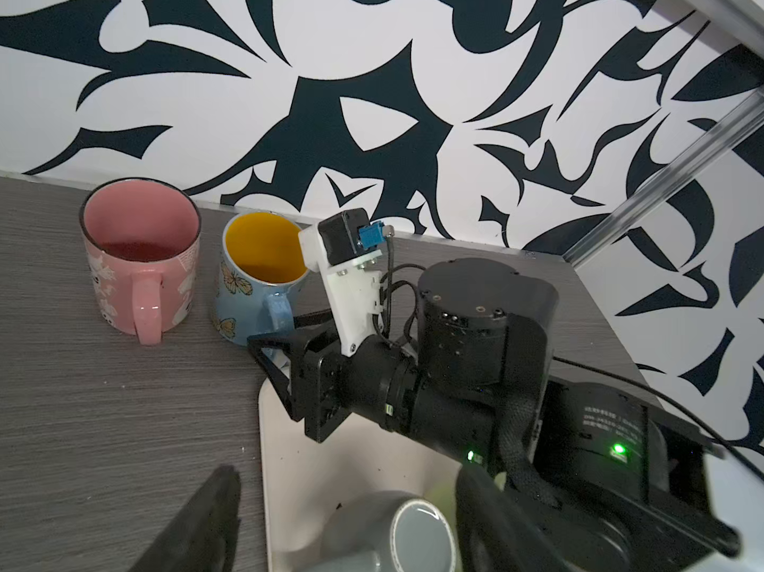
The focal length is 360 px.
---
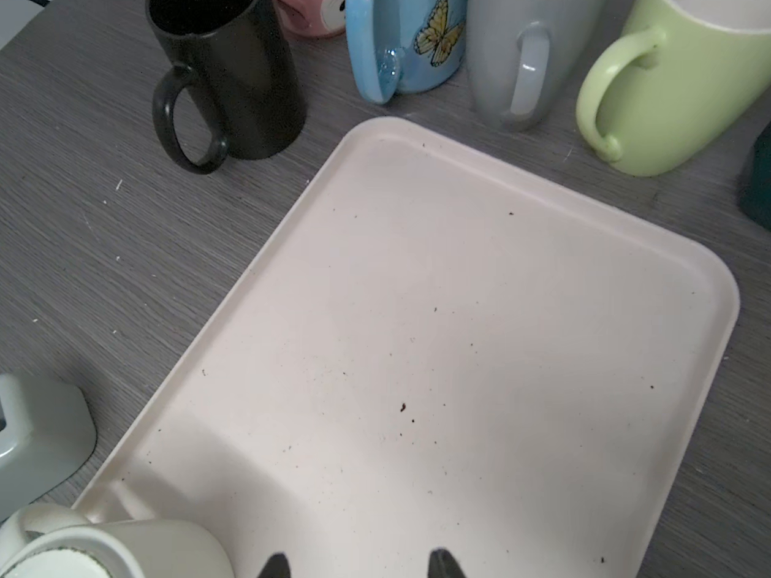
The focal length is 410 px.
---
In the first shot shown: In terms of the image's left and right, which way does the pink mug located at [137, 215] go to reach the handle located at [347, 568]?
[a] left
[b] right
[b]
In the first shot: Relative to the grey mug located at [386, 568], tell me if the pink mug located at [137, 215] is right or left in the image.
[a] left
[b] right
[a]
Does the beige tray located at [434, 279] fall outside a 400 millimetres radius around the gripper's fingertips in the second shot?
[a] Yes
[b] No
[b]
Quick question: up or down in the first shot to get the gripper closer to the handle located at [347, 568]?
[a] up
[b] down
[b]
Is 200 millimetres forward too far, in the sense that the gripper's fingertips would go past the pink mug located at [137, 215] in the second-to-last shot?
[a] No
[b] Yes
[a]
